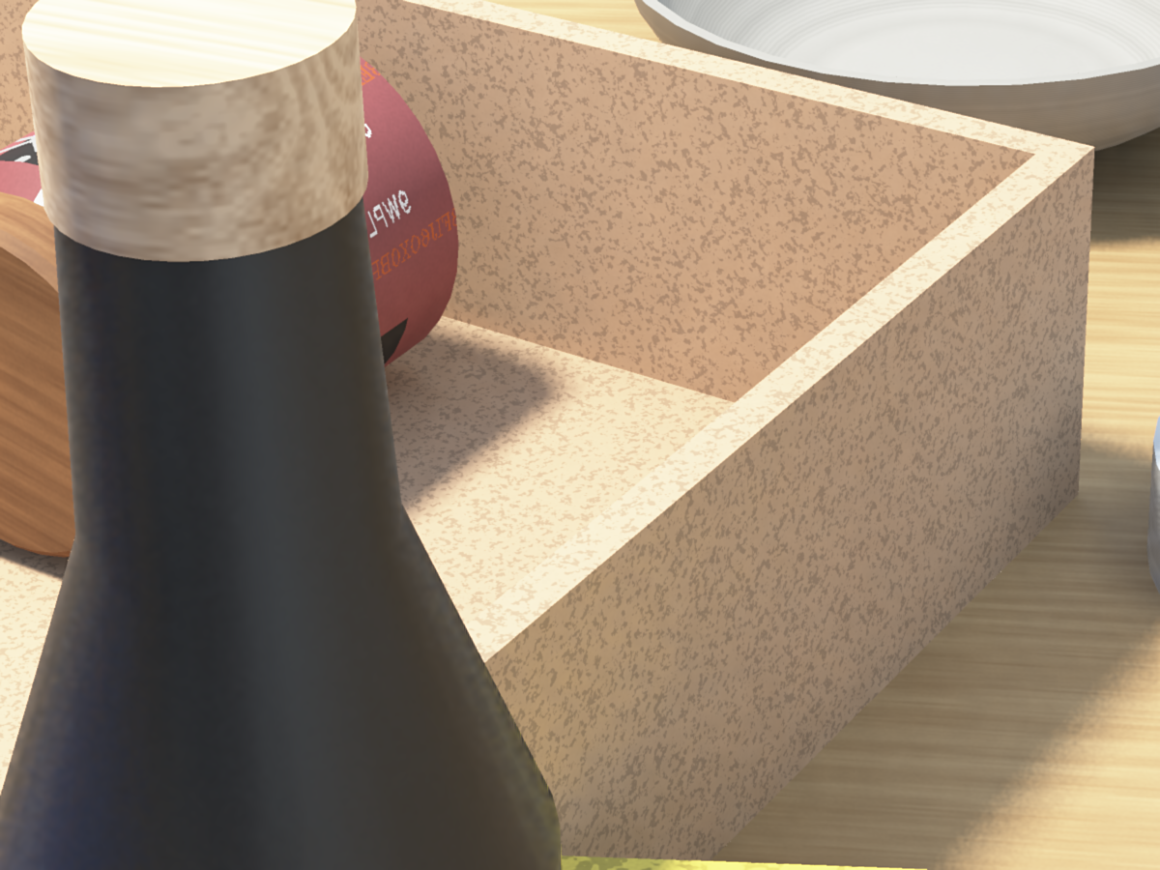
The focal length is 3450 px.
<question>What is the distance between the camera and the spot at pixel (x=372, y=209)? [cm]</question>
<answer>66</answer>
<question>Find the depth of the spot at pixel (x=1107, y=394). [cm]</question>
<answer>71</answer>
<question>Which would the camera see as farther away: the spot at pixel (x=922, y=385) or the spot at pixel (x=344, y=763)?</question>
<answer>spot at pixel (x=922, y=385)</answer>
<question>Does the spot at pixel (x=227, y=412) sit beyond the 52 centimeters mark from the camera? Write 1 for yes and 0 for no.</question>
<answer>0</answer>
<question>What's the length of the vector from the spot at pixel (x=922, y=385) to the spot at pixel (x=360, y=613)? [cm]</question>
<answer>28</answer>
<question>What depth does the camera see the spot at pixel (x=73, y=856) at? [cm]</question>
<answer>34</answer>
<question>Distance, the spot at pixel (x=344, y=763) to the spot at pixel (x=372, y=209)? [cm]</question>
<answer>34</answer>
